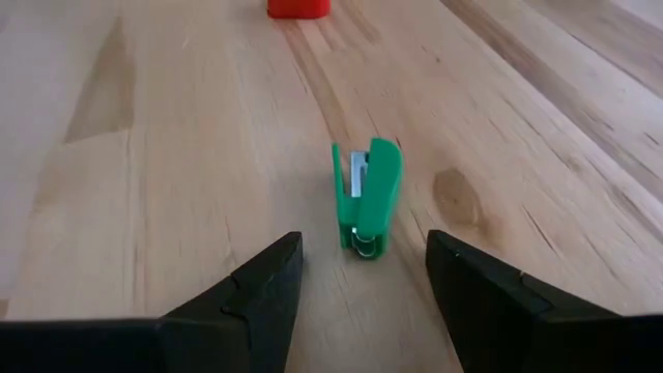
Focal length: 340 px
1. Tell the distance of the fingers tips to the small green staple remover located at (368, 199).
0.6 inches
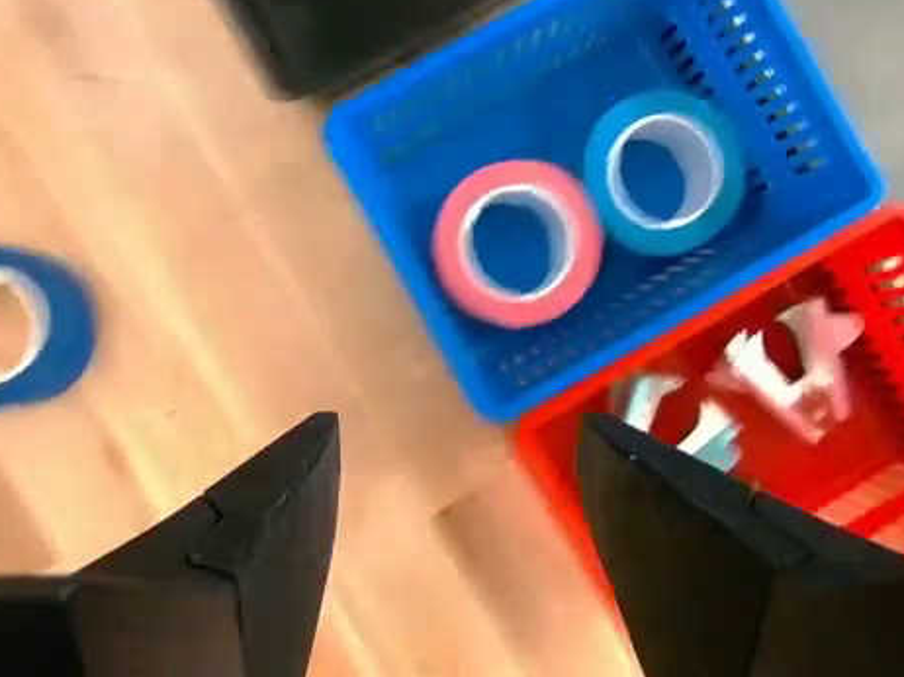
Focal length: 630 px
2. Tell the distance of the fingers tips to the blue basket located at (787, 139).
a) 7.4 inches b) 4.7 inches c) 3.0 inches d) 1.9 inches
a
